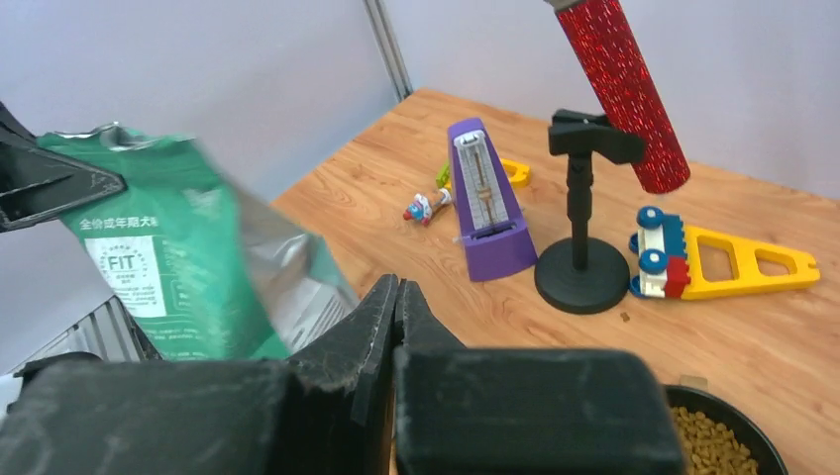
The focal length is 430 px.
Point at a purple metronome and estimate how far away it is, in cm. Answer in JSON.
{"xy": [497, 241], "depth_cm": 52.1}
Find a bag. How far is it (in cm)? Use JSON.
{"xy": [214, 269], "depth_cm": 31.5}
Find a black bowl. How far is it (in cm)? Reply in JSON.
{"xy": [695, 400], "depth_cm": 35.9}
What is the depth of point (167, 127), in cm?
71.7
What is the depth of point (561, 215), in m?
0.597
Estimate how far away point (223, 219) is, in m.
0.311
